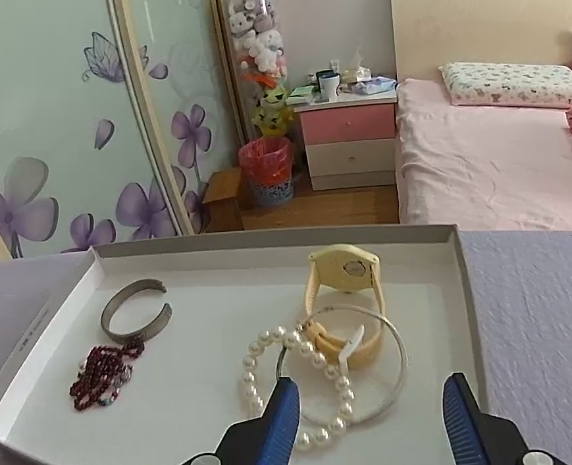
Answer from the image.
The z-distance from the camera to the yellow watch at pixel (343, 284) is 269 millimetres.
Seen from the camera, the silver cuff at pixel (136, 311) lies at a depth of 318 millimetres.
Measured from the camera, point (170, 213) sits behind the white tray at pixel (44, 330) by 1338 millimetres.
The distance from the camera to point (233, 130) minus the distance to point (432, 372) comes out to 2006 millimetres.
Comparing point (397, 72) with point (526, 257), the object at greater depth is point (397, 72).
From where the picture was taken, point (526, 190) is about 910 millimetres away.
